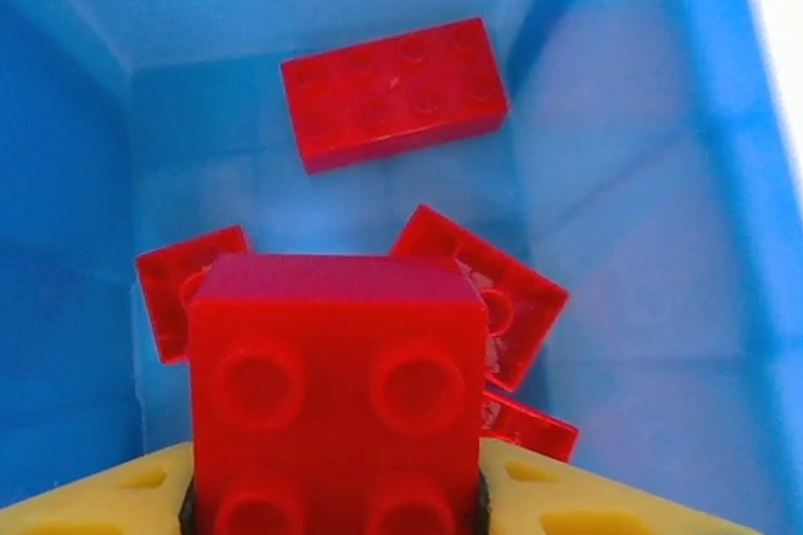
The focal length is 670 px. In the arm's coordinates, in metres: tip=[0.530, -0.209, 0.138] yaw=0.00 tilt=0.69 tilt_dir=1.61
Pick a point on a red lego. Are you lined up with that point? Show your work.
Red lego: pixel (333, 449)
Where the gripper would land if lowered straight down: (335, 475)
Error right in the image ≈ 0.001 m
Error up in the image ≈ 0.005 m
Image right, in the arm's axes = (cos(yaw), sin(yaw)) = (cos(0.00), sin(0.00)) = (1.000, 0.000)
Image up, in the arm's axes = (-sin(yaw), cos(yaw)) = (0.000, 1.000)
Move = error right * image right + error up * image up = 0.001 * (1.000, 0.000) + 0.005 * (0.000, 1.000) = (0.001, 0.005) m
New position = tip + move = (0.530, -0.209) + (0.001, 0.005) = (0.531, -0.204) m
Distance to move = sqrt(0.001^2 + 0.005^2) = 0.005 m
Lined up (within 0.02 m)? 0.005 < 0.02, so yes
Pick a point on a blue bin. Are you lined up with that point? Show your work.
Blue bin: pixel (4, 247)
Where the gripper would land if lowered straight down: (335, 475)
Error right in the image ≈ -0.070 m
Error up in the image ≈ 0.041 m
Image right, in the arm's axes = (cos(yaw), sin(yaw)) = (cos(0.00), sin(0.00)) = (1.000, 0.000)
Image up, in the arm's axes = (-sin(yaw), cos(yaw)) = (0.000, 1.000)
Move = error right * image right + error up * image up = -0.070 * (1.000, 0.000) + 0.041 * (0.000, 1.000) = (-0.070, 0.041) m
New position = tip + move = (0.530, -0.209) + (-0.070, 0.041) = (0.460, -0.168) m
Distance to move = sqrt((-0.070)^2 + 0.041^2) = 0.081 m
Lined up (within 0.02 m)? 0.081 >= 0.02, so no
